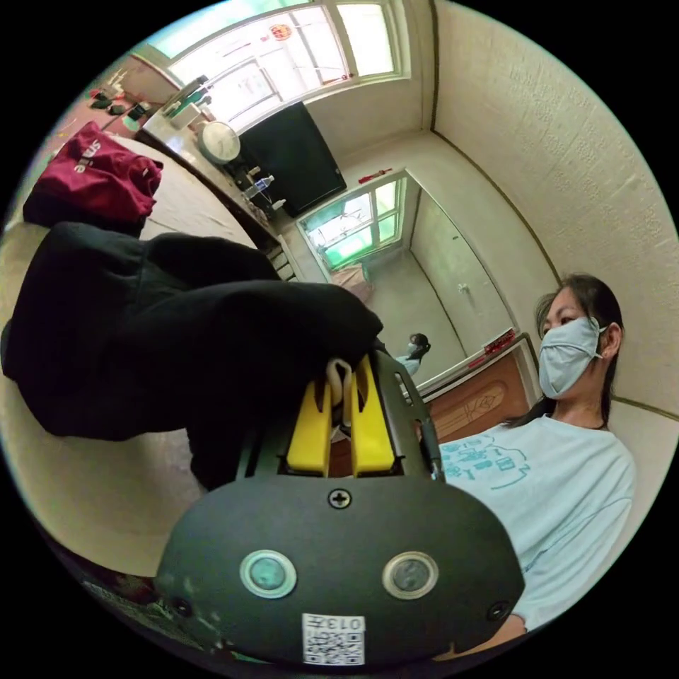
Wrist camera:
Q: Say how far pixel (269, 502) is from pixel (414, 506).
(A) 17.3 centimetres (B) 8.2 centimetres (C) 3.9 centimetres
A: C
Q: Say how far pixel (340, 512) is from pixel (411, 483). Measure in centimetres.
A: 2.1 centimetres
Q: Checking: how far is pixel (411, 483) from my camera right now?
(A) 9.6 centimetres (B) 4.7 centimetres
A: B
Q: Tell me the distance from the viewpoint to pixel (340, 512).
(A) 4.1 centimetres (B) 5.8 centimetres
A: A
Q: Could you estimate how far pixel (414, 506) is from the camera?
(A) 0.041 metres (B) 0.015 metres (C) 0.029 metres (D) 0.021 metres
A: A
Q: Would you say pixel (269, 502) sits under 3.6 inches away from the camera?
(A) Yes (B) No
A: A
